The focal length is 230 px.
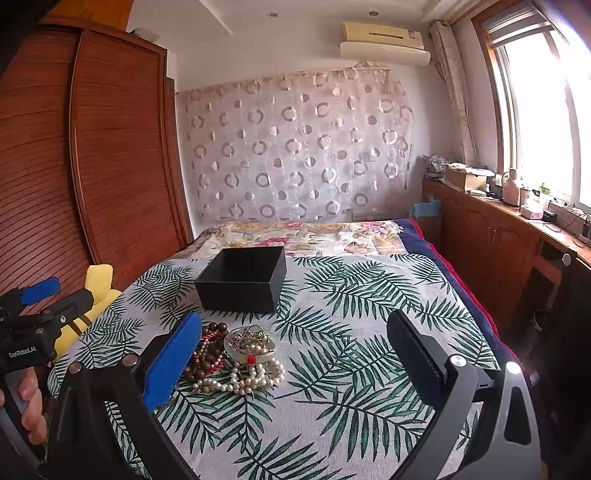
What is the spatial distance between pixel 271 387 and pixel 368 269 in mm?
295

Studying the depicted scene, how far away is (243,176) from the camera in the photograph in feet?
7.149

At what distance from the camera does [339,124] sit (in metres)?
1.880

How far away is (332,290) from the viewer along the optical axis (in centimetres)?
38.5

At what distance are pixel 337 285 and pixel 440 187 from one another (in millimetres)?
1847

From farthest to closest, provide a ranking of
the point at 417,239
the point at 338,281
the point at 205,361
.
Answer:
1. the point at 417,239
2. the point at 338,281
3. the point at 205,361

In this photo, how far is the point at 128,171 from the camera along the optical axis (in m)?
0.904

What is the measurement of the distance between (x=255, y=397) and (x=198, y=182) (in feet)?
7.939

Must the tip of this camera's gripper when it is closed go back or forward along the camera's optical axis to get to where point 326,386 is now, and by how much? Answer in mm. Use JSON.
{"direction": "forward", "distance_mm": 87}

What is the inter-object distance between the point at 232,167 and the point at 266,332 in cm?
215.8

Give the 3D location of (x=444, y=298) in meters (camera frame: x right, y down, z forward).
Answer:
(0.249, 0.082, 0.313)

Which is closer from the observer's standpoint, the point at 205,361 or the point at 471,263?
the point at 205,361

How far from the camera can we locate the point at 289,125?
1.936 m

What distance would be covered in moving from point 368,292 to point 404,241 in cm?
99.7

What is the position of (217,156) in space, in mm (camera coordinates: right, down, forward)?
(-795, -957, 2108)

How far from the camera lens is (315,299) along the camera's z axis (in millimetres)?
368

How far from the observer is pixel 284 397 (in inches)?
8.20

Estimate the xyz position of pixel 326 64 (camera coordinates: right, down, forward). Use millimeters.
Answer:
(306, -1783, 1638)

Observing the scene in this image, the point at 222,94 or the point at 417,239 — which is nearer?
the point at 417,239

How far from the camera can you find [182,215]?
1463 mm

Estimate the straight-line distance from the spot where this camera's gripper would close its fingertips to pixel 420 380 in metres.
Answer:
0.079

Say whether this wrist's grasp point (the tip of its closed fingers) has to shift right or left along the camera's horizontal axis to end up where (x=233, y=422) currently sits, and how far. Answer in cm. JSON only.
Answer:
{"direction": "left", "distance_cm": 6.5}

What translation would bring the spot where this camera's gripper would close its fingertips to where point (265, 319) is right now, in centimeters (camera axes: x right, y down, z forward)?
(-4.6, 7.1, 20.4)

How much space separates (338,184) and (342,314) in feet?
6.489

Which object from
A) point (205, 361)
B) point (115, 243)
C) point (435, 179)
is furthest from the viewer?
point (435, 179)

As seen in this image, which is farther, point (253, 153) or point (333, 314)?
point (253, 153)

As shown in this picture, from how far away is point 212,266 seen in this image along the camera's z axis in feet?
1.319
